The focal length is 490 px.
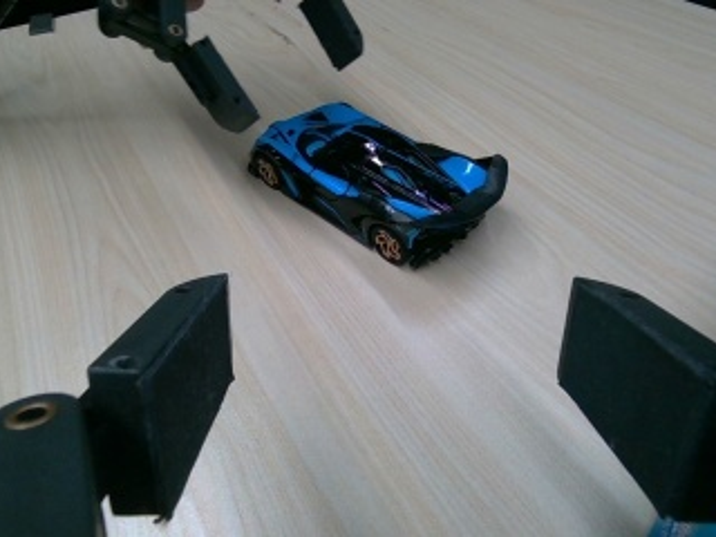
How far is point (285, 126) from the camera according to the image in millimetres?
289

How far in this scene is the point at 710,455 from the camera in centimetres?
6.9

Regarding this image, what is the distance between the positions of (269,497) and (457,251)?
14.0cm

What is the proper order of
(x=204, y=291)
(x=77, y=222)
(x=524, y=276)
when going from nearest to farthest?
(x=204, y=291) < (x=524, y=276) < (x=77, y=222)

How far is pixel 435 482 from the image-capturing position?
16.7cm

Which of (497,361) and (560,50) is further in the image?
(560,50)

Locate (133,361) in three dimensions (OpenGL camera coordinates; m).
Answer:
(-0.031, -0.013, -0.065)

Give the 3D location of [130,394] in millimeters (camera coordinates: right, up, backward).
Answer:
(-30, -17, -63)

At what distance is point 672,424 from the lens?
2.83 inches

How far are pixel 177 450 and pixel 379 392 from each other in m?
0.125

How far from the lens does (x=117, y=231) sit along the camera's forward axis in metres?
0.256

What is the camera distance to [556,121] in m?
0.320

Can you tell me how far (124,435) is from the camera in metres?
0.065

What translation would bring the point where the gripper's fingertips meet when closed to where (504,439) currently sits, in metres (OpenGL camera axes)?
(0.047, -0.054, -0.064)

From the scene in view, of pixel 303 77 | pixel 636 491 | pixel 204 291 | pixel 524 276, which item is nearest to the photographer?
pixel 204 291

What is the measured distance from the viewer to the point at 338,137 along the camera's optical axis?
0.264 meters

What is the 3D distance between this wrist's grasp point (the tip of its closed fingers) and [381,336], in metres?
0.098

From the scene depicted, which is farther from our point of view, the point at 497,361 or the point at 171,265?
the point at 171,265

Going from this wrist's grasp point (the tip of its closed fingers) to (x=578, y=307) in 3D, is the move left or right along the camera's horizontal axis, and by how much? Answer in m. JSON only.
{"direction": "right", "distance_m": 0.036}

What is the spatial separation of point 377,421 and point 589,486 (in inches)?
2.97

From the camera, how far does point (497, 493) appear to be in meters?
0.164

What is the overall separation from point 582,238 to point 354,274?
0.117 meters

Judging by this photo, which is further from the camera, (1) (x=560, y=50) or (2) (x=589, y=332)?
(1) (x=560, y=50)

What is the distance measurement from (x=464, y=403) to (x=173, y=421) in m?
0.138

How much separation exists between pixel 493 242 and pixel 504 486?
0.392ft

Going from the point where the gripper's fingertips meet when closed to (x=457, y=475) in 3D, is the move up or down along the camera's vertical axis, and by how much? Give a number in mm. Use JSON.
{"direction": "down", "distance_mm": 63}

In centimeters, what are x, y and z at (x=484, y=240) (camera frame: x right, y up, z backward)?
(6.4, 1.4, -24.6)
